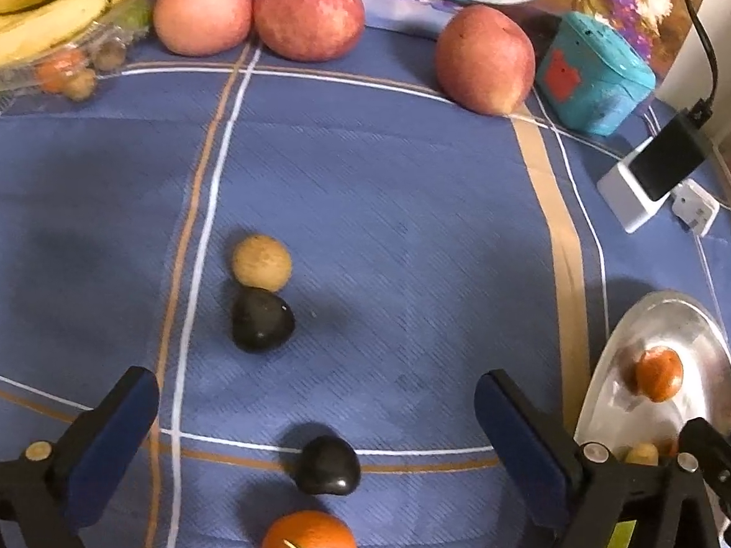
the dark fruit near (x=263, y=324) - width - 1.0 inches
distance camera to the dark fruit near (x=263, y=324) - 6.0 inches
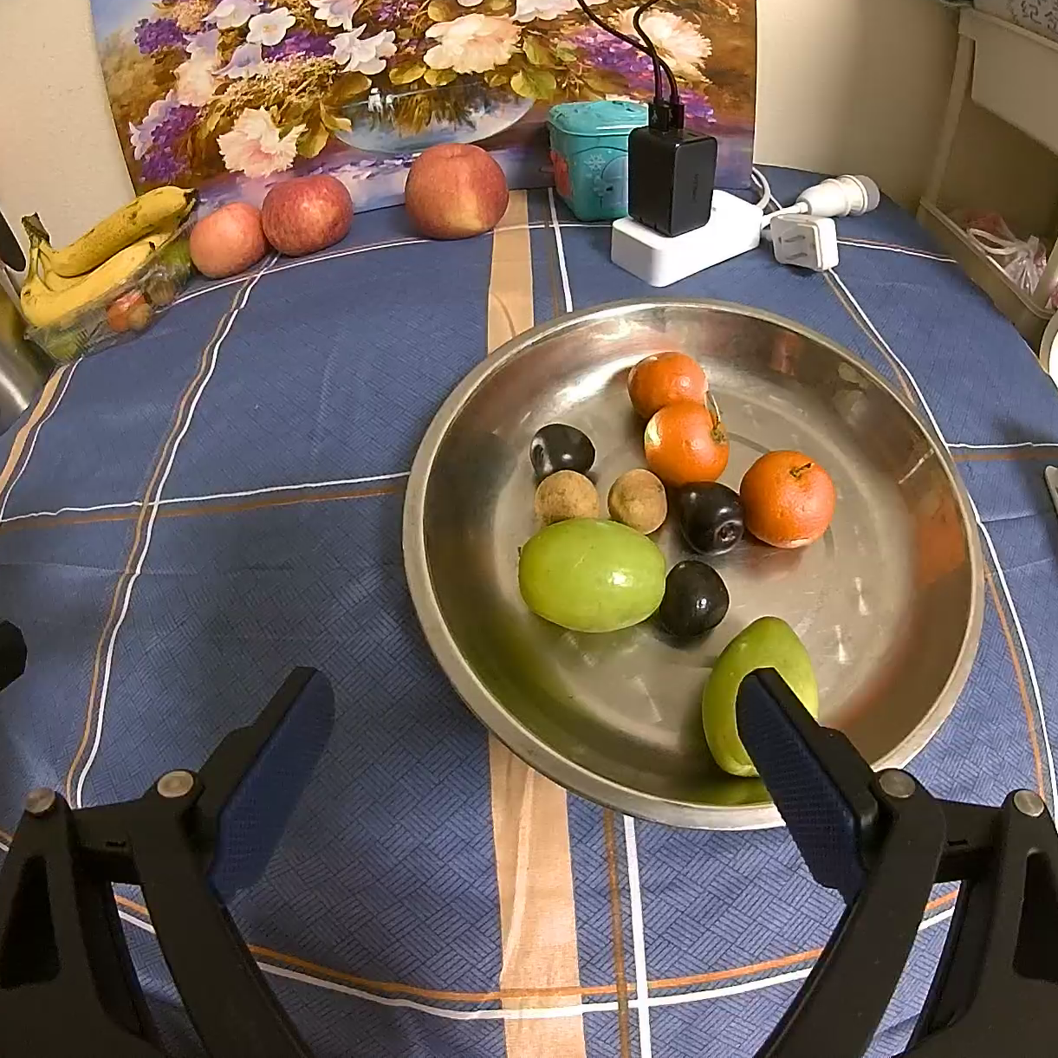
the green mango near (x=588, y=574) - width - 1.9 inches
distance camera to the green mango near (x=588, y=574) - 6.6 inches
